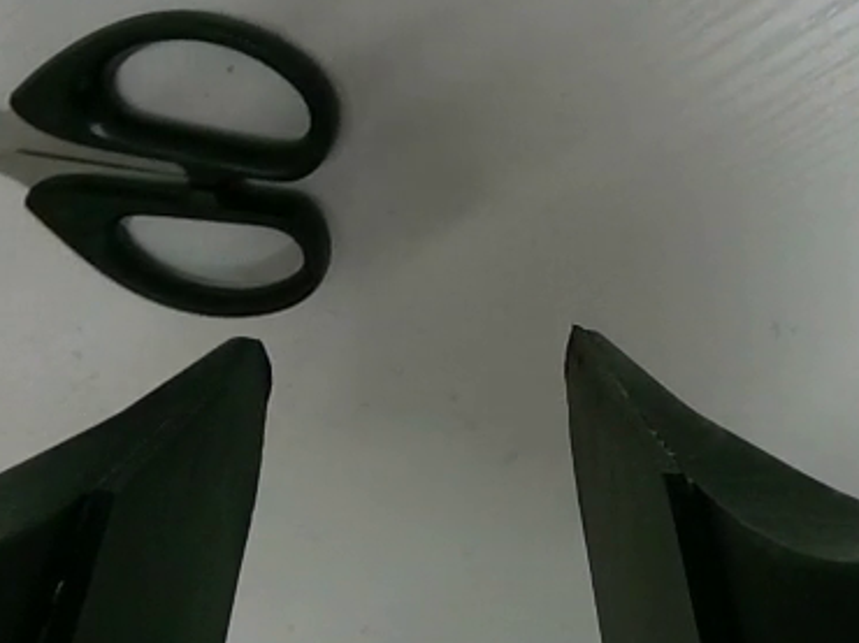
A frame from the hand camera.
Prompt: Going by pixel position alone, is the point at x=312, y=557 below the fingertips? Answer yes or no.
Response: Yes.

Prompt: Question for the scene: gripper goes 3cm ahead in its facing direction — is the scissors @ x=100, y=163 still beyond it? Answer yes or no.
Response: yes

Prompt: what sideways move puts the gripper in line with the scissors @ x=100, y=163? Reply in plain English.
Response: Compared with the fingertips, the scissors @ x=100, y=163 sits off to the side by 6cm left.

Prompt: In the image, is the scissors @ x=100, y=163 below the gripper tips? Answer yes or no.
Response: No.

